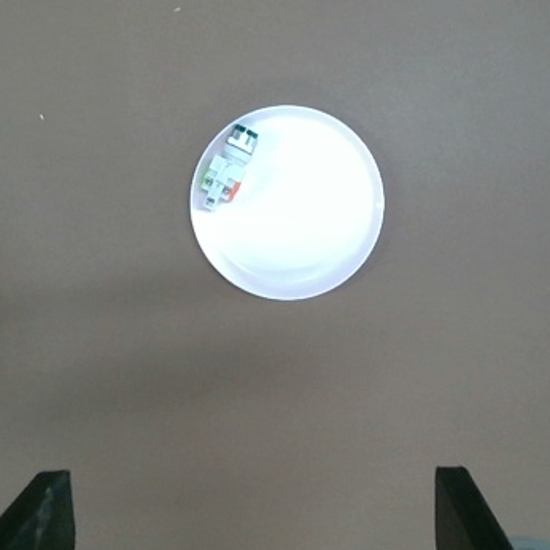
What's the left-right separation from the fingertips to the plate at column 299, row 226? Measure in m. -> The sideways correction needed to align the end effector with the plate at column 299, row 226 is 0.020m to the right.
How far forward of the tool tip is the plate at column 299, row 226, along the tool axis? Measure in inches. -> Along where the gripper points, the separation between its tips and the plate at column 299, row 226 is 17.6in.
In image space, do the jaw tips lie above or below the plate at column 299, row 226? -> In the picture, the jaw tips are below the plate at column 299, row 226.
